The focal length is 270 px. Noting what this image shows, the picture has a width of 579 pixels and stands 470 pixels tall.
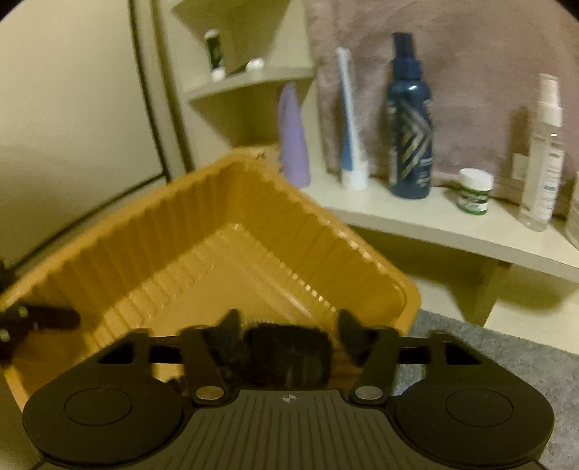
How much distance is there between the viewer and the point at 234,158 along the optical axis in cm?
22.8

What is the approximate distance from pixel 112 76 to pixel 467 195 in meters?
0.52

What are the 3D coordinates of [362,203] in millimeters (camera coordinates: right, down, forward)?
(69, -44, 239)

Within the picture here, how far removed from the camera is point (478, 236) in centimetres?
17.0

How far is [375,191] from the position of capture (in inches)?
9.98

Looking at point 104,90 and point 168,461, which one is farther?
point 104,90

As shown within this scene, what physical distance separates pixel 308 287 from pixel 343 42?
0.818 feet

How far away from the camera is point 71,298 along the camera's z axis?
0.483ft

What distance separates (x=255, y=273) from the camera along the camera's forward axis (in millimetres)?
243

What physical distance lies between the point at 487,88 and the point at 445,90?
4.2 cm

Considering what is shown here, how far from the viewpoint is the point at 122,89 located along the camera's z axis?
1.091ft

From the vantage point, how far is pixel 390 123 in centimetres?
20.6

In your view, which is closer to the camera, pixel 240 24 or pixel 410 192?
pixel 410 192

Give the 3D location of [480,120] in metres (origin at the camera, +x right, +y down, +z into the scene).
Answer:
(0.174, -0.118, 0.177)

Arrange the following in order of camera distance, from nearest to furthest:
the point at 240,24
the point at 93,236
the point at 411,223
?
1. the point at 93,236
2. the point at 411,223
3. the point at 240,24

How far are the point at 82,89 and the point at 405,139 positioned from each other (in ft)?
1.51

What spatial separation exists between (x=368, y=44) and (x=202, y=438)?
0.973ft

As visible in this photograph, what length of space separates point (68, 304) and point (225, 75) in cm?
28.7

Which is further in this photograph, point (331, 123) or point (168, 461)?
point (331, 123)

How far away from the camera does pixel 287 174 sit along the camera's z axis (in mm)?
284

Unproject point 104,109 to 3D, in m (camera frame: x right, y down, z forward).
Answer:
(-0.300, -0.232, 0.322)

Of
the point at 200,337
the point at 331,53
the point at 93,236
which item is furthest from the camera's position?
the point at 331,53

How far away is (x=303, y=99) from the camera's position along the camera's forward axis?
0.931ft
